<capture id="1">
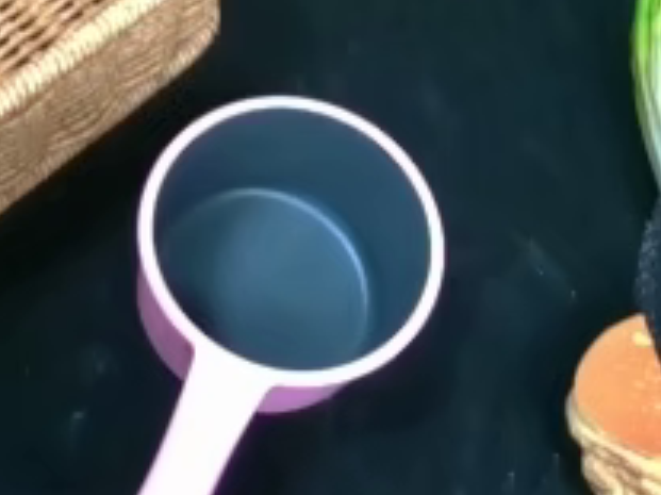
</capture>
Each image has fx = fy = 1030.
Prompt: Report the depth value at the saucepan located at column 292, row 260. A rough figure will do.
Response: About 339 mm.

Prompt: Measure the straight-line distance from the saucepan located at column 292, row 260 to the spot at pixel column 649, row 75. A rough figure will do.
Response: About 138 mm.

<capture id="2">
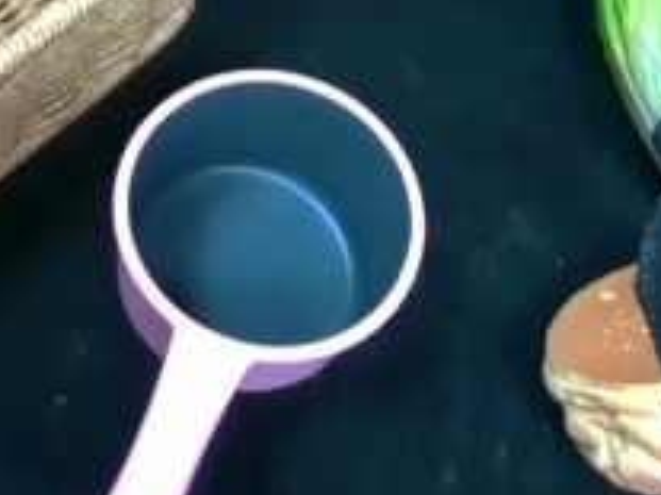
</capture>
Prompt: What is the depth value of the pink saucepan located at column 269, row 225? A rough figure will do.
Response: About 335 mm.

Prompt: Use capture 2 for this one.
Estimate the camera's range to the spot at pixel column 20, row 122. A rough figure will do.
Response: About 308 mm.

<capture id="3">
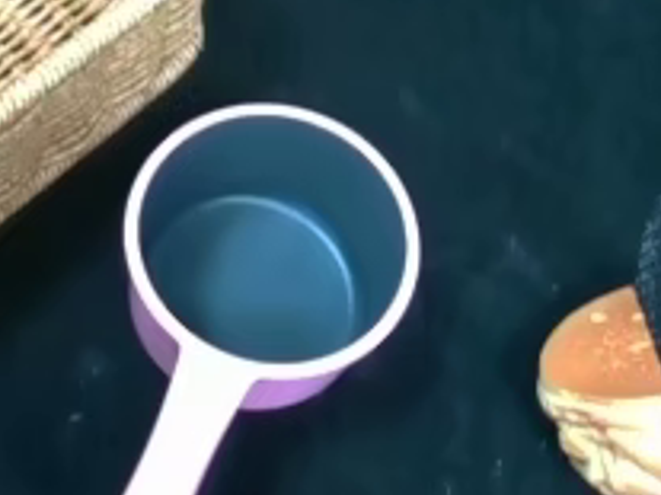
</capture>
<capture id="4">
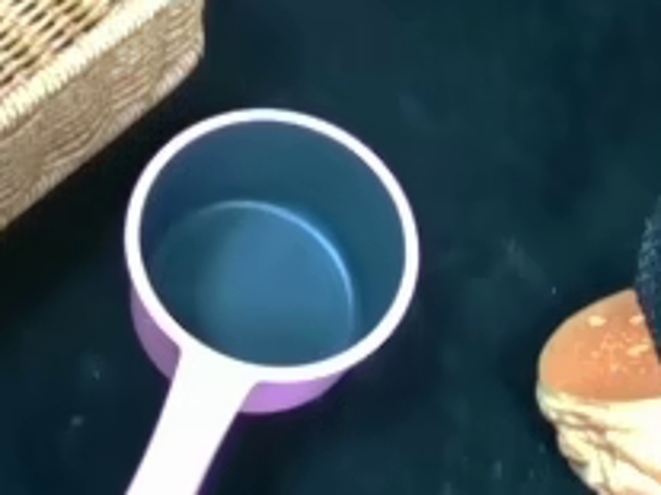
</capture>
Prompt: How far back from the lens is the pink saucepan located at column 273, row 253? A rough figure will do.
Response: About 353 mm.

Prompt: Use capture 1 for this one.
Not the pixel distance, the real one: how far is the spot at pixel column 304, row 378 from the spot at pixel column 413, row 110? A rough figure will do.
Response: About 137 mm.

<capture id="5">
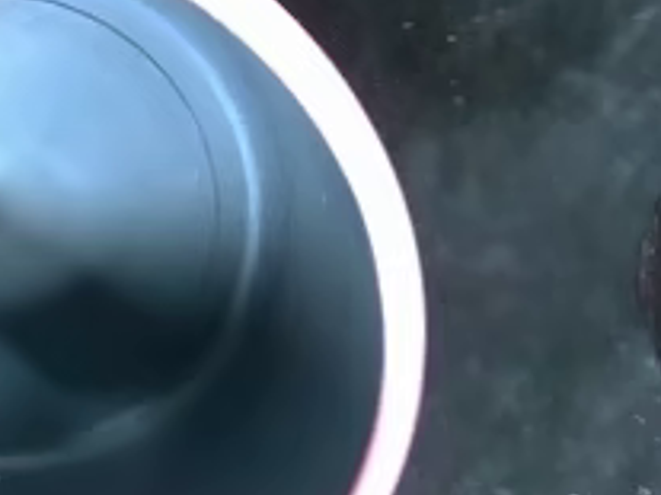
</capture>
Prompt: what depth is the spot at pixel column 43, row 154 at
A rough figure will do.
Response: About 125 mm.

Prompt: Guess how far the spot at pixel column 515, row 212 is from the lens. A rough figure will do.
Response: About 144 mm.

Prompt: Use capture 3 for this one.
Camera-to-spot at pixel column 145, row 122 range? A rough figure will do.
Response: About 362 mm.

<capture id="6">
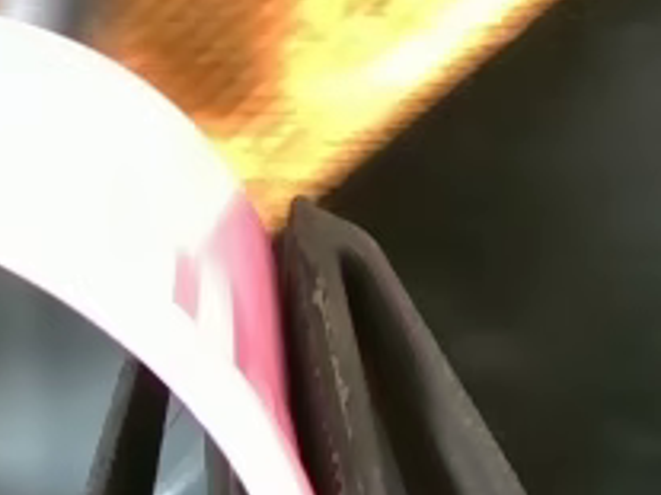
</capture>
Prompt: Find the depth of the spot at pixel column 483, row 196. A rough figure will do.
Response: About 250 mm.

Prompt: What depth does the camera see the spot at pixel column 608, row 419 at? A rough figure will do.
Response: About 250 mm.

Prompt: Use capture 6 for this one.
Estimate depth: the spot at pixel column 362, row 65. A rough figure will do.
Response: About 247 mm.

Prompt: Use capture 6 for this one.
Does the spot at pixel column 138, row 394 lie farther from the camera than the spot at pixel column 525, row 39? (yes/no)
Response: No.

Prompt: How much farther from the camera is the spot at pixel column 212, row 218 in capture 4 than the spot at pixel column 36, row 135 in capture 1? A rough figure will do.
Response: 50 mm.

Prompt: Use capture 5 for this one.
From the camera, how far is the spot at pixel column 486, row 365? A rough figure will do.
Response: About 149 mm.

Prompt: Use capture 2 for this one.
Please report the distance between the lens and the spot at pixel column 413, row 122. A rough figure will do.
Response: About 366 mm.

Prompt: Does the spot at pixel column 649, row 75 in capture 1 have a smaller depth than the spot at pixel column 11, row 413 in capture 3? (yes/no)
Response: No.

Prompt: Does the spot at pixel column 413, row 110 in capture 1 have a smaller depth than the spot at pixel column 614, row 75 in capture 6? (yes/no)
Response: No.

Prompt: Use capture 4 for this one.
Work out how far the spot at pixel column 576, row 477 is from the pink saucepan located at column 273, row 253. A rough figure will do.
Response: About 122 mm.

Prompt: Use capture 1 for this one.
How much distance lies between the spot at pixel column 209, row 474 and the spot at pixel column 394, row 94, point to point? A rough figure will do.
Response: About 172 mm.

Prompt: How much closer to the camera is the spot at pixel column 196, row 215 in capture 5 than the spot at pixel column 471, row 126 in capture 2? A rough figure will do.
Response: 240 mm.

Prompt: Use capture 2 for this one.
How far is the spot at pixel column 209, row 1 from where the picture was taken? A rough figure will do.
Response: About 366 mm.

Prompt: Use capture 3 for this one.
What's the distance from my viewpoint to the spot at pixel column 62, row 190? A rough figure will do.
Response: About 348 mm.

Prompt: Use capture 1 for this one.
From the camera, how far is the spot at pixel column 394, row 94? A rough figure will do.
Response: About 376 mm.

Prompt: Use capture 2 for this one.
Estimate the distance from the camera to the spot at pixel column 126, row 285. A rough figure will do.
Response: About 280 mm.

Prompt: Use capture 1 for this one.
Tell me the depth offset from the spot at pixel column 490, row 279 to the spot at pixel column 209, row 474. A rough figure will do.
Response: About -103 mm.

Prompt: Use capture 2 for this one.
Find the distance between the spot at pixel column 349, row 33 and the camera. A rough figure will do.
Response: About 374 mm.

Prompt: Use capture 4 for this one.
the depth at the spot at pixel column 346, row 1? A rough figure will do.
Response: About 408 mm.

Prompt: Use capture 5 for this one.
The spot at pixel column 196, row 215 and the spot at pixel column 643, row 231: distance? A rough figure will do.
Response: About 62 mm.

